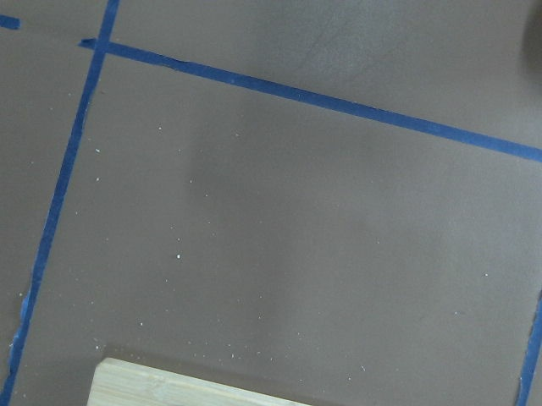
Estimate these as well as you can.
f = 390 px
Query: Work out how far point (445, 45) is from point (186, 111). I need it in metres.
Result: Measured point to point, point (445, 45) and point (186, 111) are 0.218 m apart.
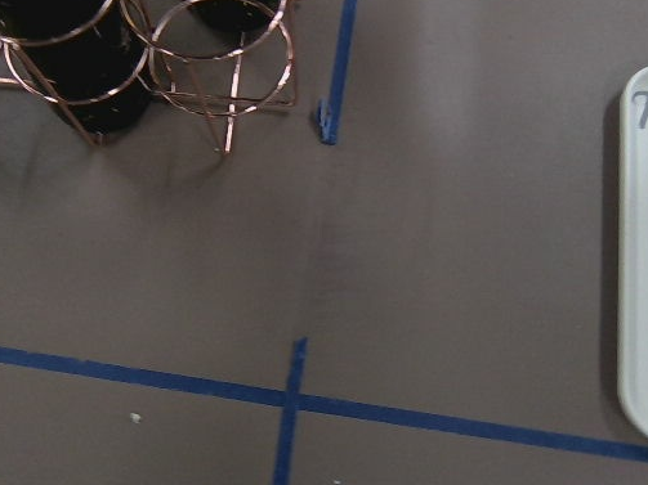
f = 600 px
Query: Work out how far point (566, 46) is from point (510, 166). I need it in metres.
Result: Measured point to point, point (566, 46) and point (510, 166) are 0.107 m apart.
